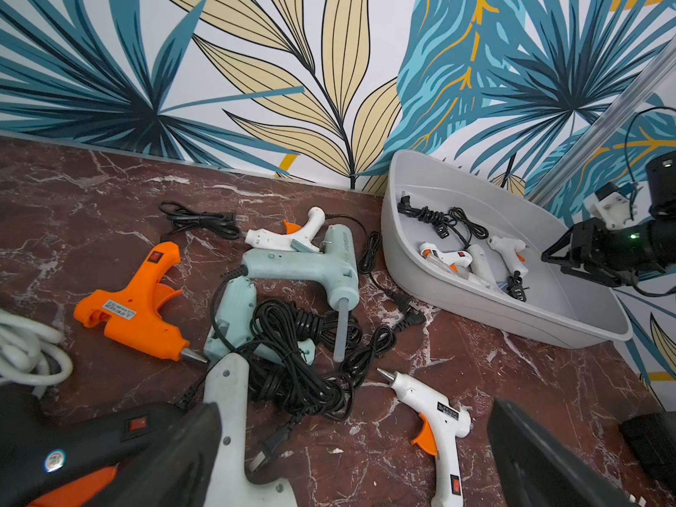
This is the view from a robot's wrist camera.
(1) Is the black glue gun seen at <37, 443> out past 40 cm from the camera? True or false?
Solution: False.
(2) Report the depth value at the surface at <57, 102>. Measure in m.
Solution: 0.409 m.
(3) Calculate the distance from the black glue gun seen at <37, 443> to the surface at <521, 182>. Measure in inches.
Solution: I get 36.3 in.
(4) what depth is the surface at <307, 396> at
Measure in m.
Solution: The camera is 0.264 m from the surface at <307, 396>.
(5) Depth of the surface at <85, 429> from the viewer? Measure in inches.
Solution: 8.6 in, roughly.
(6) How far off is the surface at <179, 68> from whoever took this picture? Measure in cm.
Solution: It's 40.8 cm away.
